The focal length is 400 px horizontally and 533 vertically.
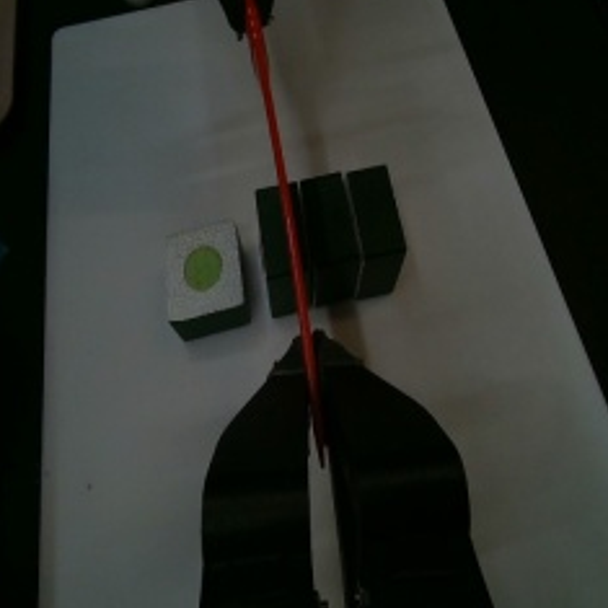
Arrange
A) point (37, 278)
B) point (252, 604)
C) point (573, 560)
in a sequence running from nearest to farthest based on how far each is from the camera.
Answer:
point (252, 604) → point (573, 560) → point (37, 278)

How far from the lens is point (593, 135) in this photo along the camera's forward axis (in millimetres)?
237

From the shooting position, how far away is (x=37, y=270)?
0.218m

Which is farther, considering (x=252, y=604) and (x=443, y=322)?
(x=443, y=322)

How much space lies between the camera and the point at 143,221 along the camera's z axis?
226 mm

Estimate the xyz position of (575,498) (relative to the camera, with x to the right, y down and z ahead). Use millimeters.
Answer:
(123, 66, 178)

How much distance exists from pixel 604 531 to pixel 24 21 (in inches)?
15.83

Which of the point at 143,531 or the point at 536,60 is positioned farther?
the point at 536,60

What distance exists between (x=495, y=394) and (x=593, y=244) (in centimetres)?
9.1

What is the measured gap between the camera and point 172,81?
253 millimetres

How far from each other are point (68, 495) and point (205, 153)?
6.03 inches

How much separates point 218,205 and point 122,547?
138 mm

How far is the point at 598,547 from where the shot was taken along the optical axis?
17.2 centimetres

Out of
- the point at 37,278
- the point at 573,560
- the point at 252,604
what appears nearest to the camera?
the point at 252,604

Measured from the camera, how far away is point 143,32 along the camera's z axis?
265 mm

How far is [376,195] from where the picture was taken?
178mm

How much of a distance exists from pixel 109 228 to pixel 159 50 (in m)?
0.101

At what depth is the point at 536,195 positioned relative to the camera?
227mm

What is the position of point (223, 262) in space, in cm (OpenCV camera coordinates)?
(-3.8, -1.5, 19.0)

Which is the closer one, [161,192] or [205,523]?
[205,523]

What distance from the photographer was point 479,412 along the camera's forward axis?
19.1cm

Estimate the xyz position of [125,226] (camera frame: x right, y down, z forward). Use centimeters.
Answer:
(-10.1, -3.3, 22.5)

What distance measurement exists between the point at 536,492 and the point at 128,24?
12.49 inches
